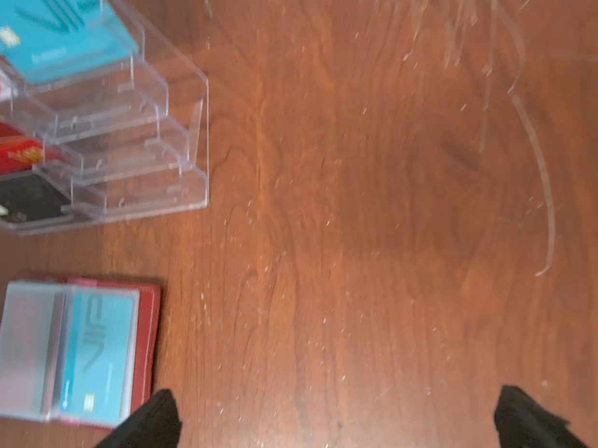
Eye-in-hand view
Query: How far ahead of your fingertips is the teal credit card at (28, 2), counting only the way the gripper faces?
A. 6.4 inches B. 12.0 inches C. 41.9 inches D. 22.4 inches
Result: A. 6.4 inches
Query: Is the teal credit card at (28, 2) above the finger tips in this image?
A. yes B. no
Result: A. yes
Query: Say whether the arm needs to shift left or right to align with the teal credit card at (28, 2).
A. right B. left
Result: B. left
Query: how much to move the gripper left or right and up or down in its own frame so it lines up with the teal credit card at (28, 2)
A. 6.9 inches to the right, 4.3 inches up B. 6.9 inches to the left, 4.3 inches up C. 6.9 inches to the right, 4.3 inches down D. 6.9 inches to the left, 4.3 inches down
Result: B. 6.9 inches to the left, 4.3 inches up
